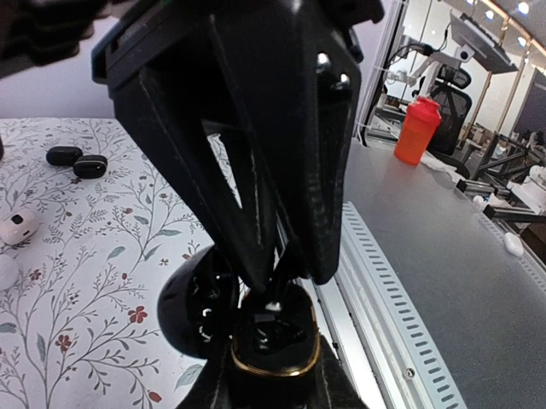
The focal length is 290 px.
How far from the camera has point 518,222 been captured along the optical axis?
1.866 feet

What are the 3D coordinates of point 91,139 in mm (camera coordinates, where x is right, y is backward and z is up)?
(-336, -469, 115)

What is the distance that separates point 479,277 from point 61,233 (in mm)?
572

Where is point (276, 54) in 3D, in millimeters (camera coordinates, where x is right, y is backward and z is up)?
(1, -58, 32)

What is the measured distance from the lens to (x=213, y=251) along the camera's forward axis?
0.090 meters

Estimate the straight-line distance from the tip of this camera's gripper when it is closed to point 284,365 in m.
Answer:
0.038

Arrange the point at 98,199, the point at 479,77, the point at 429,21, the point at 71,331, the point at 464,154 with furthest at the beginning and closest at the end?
the point at 479,77, the point at 429,21, the point at 464,154, the point at 98,199, the point at 71,331

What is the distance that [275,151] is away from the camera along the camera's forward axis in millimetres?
70

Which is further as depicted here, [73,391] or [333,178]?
[73,391]

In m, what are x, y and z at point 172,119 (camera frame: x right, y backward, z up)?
(-0.028, -0.078, 0.023)

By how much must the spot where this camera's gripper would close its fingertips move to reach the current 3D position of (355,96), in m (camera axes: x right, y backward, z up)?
(0.030, -0.003, 0.089)

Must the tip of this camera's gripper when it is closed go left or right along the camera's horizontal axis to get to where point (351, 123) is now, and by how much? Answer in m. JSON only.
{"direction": "right", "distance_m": 0.028}

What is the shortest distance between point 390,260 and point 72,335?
0.367 m

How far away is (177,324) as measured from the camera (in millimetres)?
70

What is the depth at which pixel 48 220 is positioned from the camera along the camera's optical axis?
286 millimetres

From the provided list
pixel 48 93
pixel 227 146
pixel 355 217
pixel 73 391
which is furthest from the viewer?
pixel 48 93

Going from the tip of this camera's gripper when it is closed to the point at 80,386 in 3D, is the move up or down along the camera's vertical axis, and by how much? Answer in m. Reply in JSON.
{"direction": "down", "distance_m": 0.089}

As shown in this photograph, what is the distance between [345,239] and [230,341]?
12.83 inches

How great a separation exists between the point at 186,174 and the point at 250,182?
1.38 inches

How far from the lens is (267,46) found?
5.8 cm

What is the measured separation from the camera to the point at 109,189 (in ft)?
1.184

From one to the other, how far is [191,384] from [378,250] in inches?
13.69

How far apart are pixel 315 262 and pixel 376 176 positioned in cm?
52.7

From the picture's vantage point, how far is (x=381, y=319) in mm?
271

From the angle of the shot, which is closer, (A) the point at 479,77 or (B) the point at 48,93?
(B) the point at 48,93

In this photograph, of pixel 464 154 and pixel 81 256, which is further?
pixel 464 154

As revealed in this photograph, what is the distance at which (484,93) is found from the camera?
3576mm
